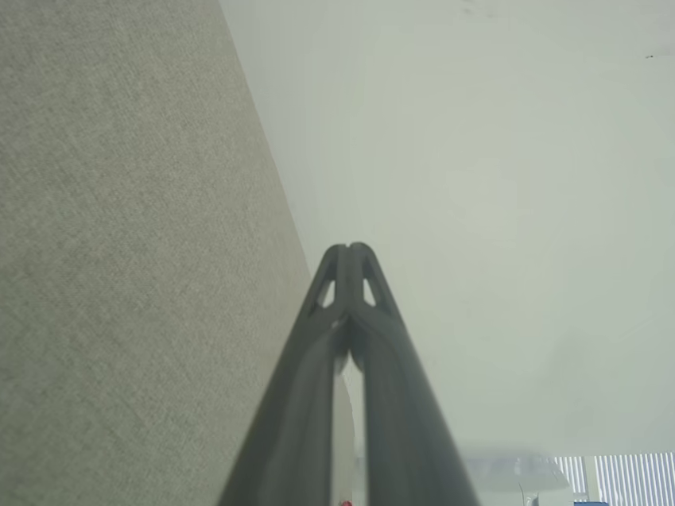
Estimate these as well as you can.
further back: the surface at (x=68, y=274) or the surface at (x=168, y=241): The surface at (x=168, y=241)
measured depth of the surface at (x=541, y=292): 75.8 centimeters
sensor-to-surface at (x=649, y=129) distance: 53.5 centimeters
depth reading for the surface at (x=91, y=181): 18.0 centimeters
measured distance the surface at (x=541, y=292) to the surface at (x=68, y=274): 78.8 centimeters
